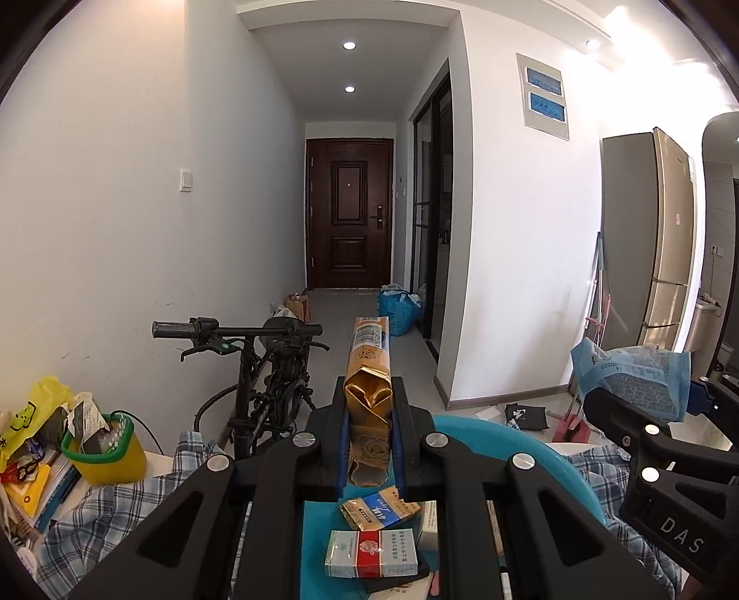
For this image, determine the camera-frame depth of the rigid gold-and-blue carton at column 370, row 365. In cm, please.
10.1 cm
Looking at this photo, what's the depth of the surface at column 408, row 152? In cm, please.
274.5 cm
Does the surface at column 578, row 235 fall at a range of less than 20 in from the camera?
nope
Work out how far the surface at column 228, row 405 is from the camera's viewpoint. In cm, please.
140.5 cm
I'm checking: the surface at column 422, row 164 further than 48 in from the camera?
yep
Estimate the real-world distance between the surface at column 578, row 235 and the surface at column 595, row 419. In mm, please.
1704 mm
